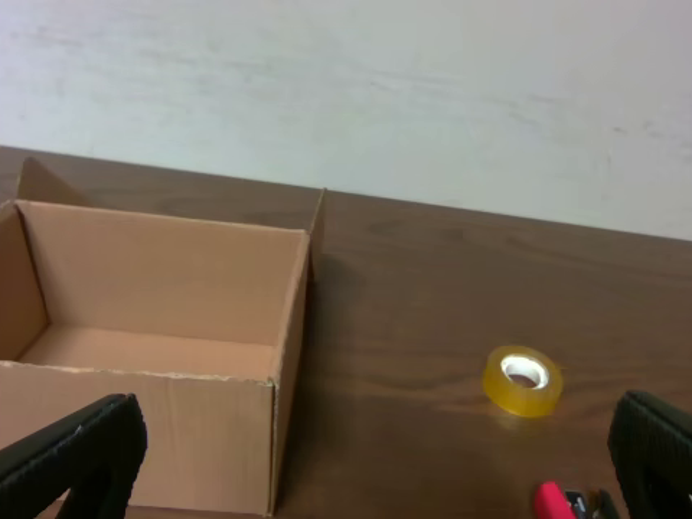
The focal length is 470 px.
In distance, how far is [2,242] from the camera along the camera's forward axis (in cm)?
29.5

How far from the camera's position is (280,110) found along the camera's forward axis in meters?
0.561

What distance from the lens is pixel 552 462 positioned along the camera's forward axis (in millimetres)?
290

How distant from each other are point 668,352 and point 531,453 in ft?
0.651

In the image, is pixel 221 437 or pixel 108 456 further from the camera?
pixel 221 437

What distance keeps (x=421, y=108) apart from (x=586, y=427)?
0.382 metres

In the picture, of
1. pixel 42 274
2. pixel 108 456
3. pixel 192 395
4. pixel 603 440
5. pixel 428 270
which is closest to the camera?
pixel 108 456

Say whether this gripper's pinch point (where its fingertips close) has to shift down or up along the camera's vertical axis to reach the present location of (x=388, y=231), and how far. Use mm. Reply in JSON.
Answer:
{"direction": "up", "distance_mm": 67}

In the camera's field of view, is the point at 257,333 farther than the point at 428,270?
No

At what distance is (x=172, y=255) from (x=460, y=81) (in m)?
0.381

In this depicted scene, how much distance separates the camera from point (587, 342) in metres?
0.399

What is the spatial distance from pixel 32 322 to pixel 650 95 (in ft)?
2.116

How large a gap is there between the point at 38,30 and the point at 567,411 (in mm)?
681

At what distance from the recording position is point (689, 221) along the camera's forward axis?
595 mm

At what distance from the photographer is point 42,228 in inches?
12.37

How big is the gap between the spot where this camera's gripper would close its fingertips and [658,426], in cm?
5.3

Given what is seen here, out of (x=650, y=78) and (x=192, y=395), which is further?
(x=650, y=78)

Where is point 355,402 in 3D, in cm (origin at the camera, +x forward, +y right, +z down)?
(31.8, 0.7, 9.7)

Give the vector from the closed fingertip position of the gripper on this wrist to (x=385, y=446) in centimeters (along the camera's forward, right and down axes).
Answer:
(19.6, 2.1, 8.2)

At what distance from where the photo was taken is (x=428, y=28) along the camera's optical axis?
1.644ft

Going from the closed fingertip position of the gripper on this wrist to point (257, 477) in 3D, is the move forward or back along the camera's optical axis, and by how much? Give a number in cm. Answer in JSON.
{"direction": "forward", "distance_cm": 13.5}

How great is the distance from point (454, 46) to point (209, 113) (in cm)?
29.9

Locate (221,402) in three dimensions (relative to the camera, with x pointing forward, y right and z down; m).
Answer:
(0.202, -0.053, 0.061)

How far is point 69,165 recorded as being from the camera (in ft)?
1.952

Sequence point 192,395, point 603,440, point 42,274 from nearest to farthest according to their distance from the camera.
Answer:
point 192,395
point 603,440
point 42,274

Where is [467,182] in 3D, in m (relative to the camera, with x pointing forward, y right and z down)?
(0.593, 0.157, -0.099)

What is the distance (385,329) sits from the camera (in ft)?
1.273
